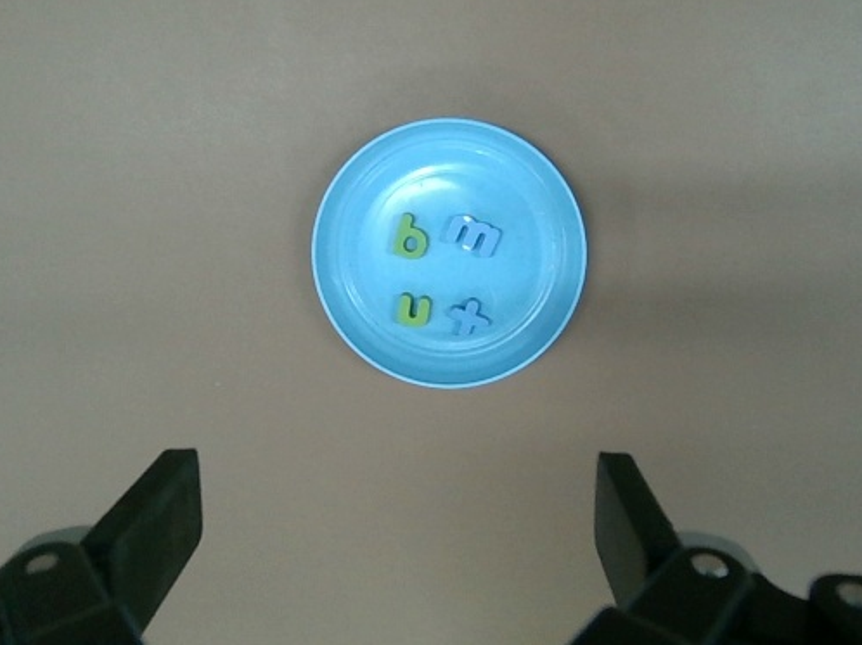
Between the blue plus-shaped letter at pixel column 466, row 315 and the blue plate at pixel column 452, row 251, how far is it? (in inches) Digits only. 2.0
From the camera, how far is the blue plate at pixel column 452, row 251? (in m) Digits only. 0.510
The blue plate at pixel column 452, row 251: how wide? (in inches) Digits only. 7.9
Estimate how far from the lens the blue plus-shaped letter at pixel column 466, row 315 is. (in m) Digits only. 0.511
